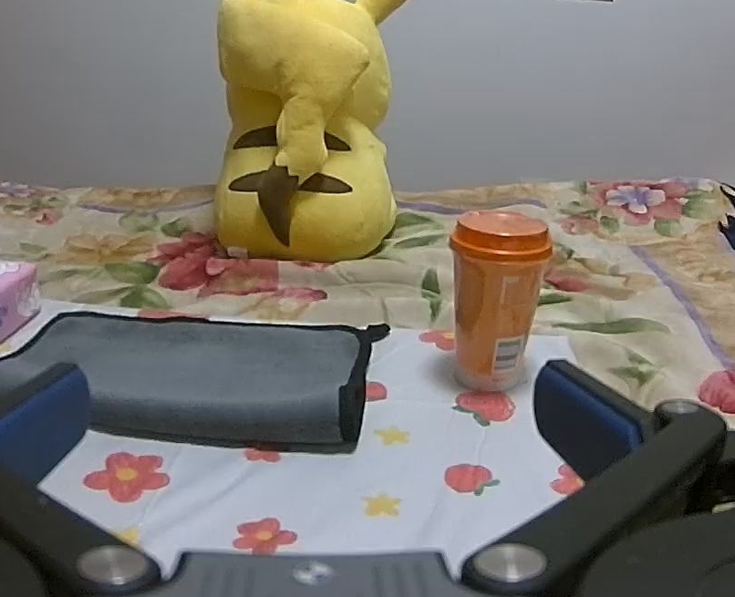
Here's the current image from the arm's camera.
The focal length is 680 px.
Am I right that pixel (270, 407) is closer to the camera than pixel (729, 137), or not?
Options: No | Yes
Answer: Yes
I need the actual distance from the orange cup at (497, 300) to pixel (470, 127), not the on-screen one.
Options: 95.3 inches | 54.8 inches
Answer: 54.8 inches
For pixel (160, 299) and the orange cup at (497, 300), which is farther from the camera?
Options: the orange cup at (497, 300) | pixel (160, 299)
Answer: pixel (160, 299)
Pixel (694, 390) is it farther from camera than pixel (195, 497)?
Options: No | Yes
Answer: Yes
Camera-to-pixel (639, 543) range?
Options: 2.4 inches | 11.4 inches | 24.7 inches | 5.2 inches
Answer: 2.4 inches
How far away does pixel (470, 127) sit from the point where this was shot?
Options: 71.2 inches | 41.6 inches | 24.3 inches
Answer: 71.2 inches
